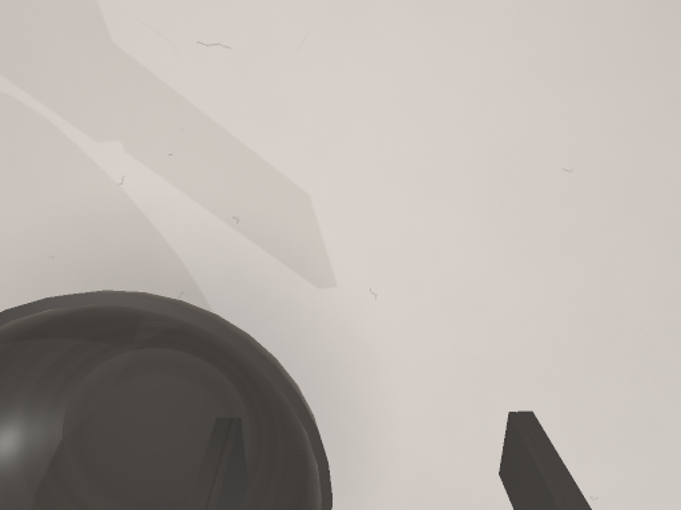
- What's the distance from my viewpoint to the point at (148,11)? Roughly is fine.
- 14 cm
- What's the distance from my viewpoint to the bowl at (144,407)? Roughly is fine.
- 15 cm
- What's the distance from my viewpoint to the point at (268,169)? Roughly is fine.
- 15 cm
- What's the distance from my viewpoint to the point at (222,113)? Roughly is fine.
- 14 cm
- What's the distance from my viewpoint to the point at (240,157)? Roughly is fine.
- 15 cm
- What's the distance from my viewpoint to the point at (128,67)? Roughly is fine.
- 14 cm
